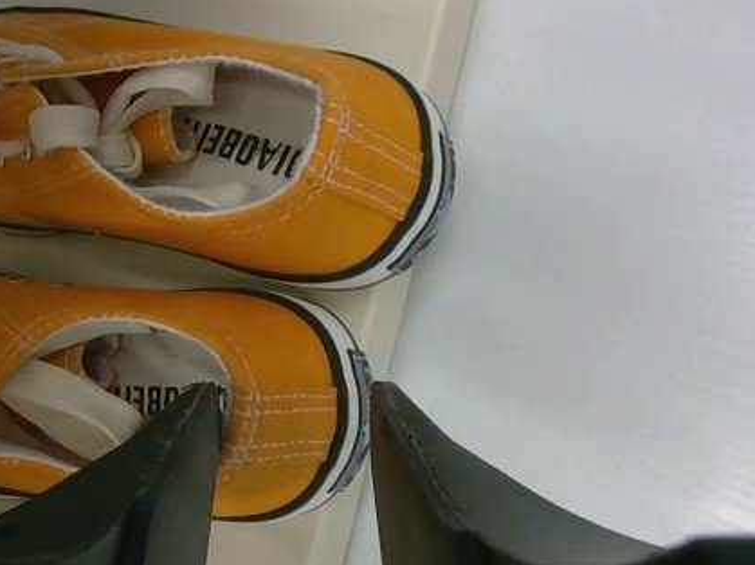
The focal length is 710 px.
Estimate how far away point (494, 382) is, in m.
0.217
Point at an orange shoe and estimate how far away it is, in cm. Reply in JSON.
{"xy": [226, 159], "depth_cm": 22.1}
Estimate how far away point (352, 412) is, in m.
0.182
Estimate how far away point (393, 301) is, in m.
0.218
